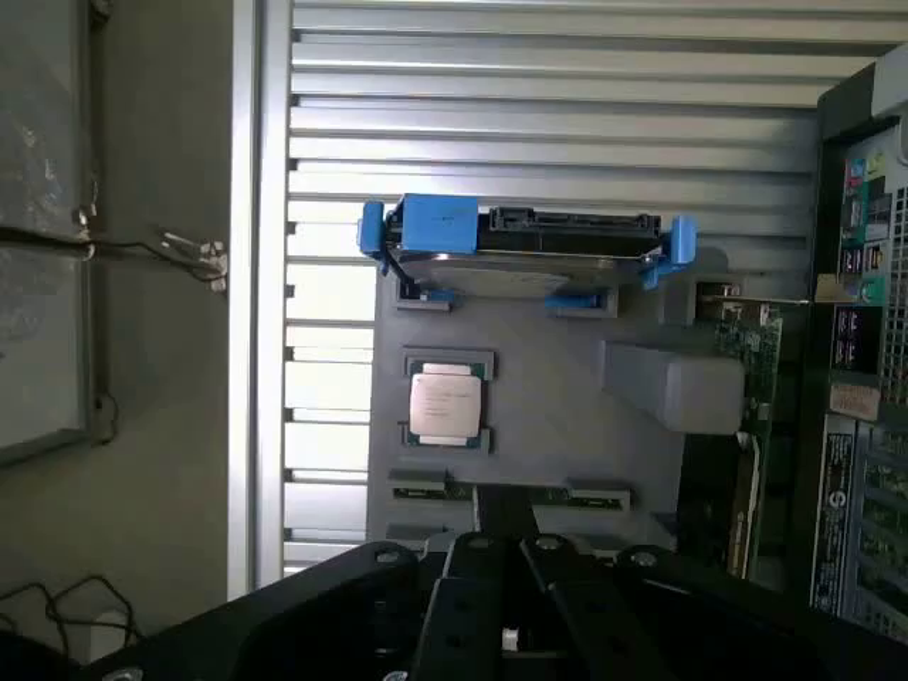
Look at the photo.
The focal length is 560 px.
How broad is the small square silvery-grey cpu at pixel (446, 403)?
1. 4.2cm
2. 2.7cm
1. 4.2cm
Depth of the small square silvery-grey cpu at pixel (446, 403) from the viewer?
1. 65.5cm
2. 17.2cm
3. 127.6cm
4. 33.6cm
4. 33.6cm
